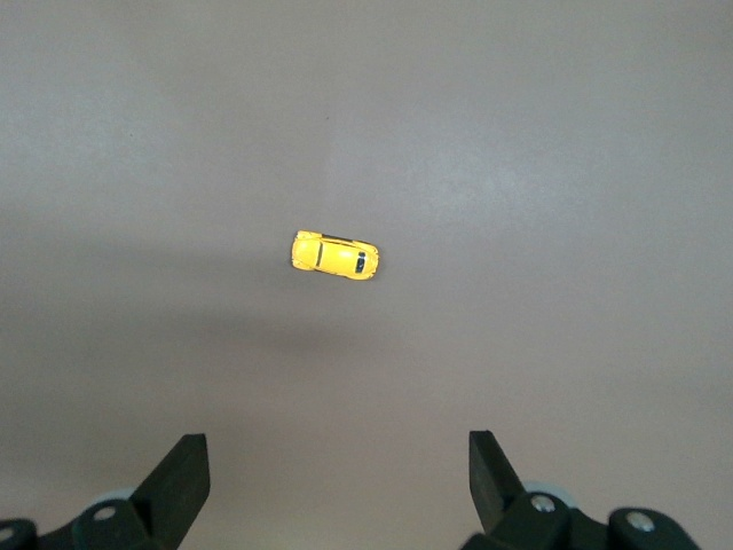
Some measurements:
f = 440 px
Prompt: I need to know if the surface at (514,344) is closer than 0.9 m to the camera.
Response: Yes.

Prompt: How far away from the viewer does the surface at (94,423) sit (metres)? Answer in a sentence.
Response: The distance from the camera to the surface at (94,423) is 0.602 m.

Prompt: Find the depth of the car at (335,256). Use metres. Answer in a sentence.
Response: In camera coordinates, the car at (335,256) has a depth of 0.521 m.

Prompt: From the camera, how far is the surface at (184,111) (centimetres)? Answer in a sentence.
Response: From the lens, the surface at (184,111) is about 54.3 cm away.

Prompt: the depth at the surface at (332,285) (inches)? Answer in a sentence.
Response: The z-distance from the camera to the surface at (332,285) is 22.2 in.

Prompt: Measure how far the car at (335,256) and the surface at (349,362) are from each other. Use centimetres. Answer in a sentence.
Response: The distance from the car at (335,256) to the surface at (349,362) is 14.7 cm.

